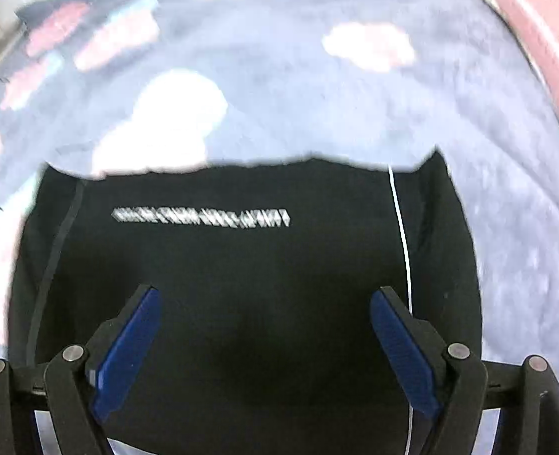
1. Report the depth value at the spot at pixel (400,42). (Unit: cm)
roughly 49.4 centimetres
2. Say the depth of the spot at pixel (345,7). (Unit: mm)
roughly 536 millimetres
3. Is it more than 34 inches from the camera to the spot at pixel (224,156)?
no
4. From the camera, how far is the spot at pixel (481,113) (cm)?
roughly 43.2 centimetres
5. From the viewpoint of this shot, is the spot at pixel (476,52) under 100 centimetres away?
yes
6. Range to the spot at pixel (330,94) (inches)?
roughly 18.9 inches
